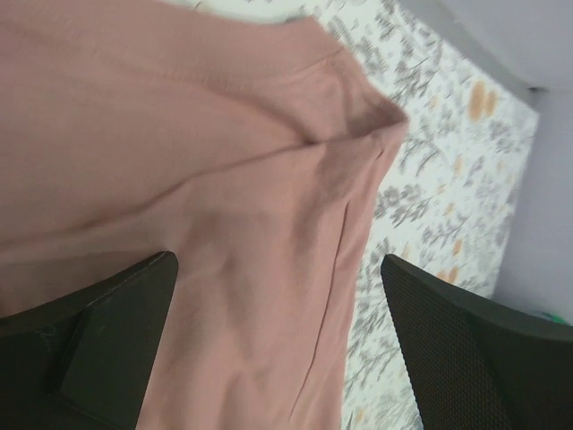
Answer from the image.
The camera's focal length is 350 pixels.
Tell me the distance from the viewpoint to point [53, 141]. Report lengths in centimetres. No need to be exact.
12
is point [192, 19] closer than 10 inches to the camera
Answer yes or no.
yes
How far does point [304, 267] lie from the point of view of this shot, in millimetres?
219
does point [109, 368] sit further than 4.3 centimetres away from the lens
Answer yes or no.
yes
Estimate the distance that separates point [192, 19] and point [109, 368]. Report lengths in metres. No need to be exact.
0.13
